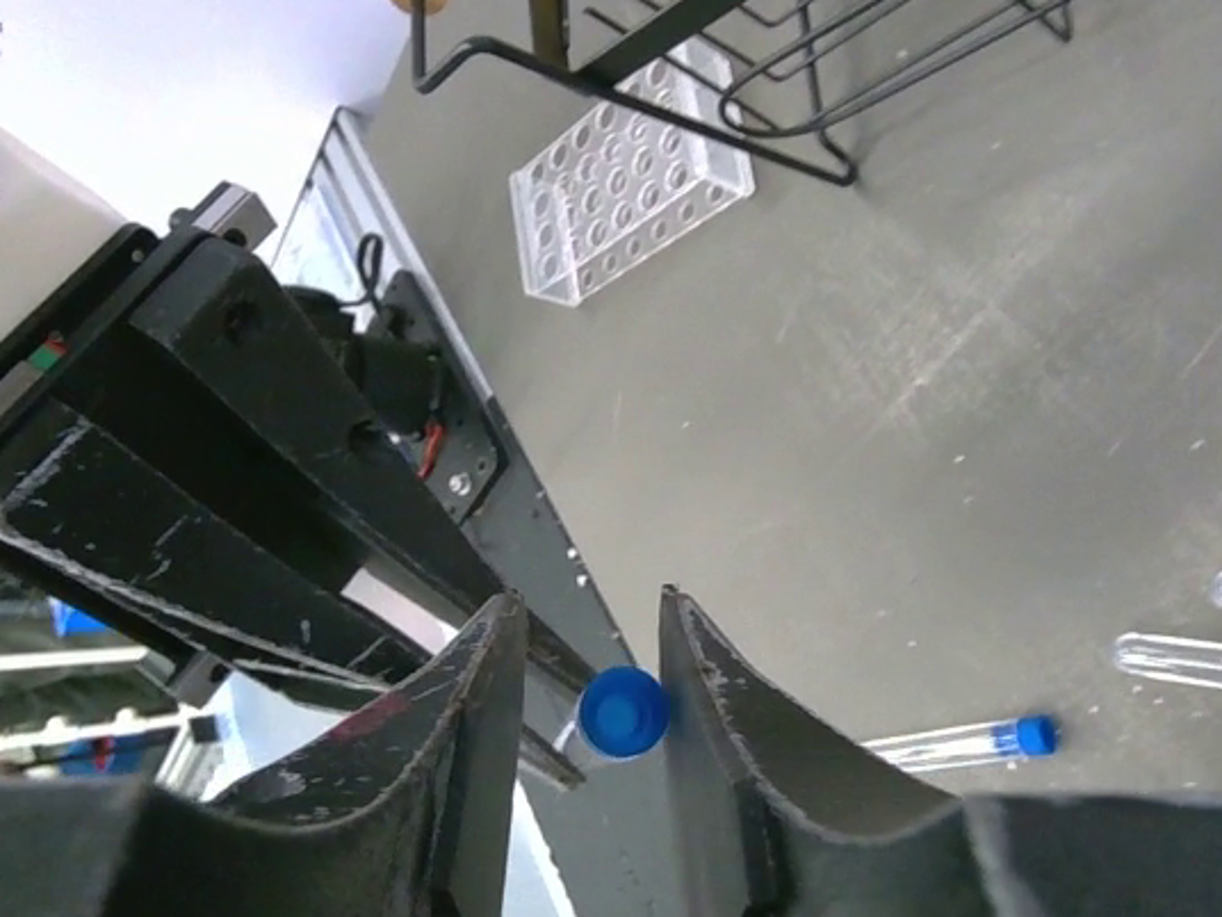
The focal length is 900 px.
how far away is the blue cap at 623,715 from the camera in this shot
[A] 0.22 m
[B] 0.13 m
[B] 0.13 m
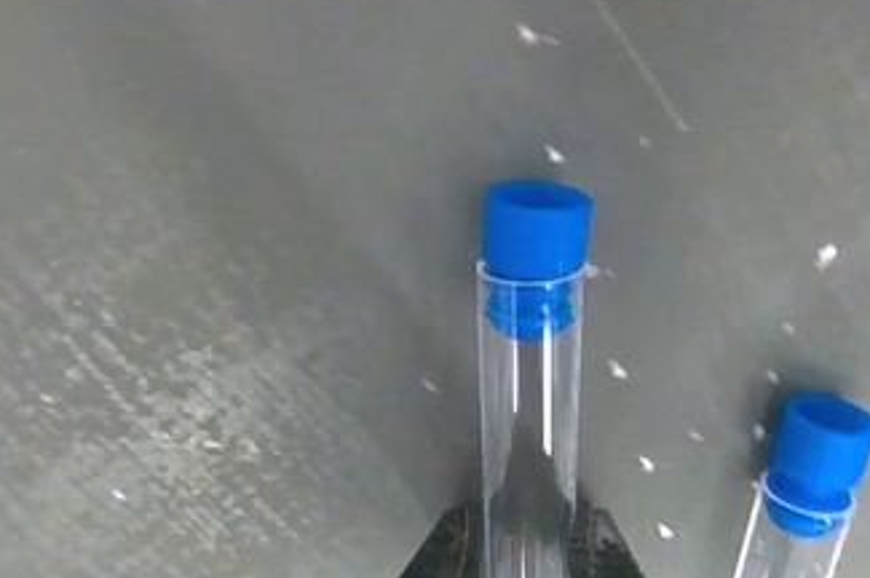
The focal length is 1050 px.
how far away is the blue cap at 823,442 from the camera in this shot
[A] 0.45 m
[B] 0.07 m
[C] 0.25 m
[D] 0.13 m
[D] 0.13 m
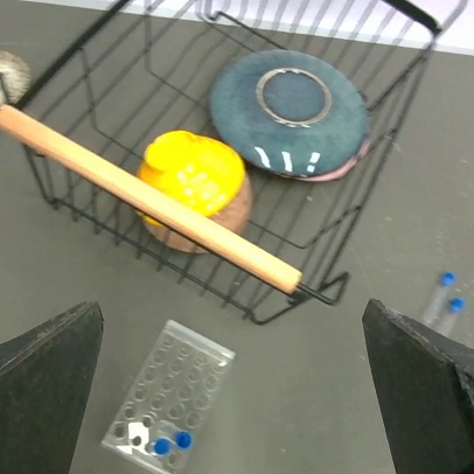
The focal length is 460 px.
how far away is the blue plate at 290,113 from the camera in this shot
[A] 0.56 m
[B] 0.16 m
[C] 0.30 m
[A] 0.56 m
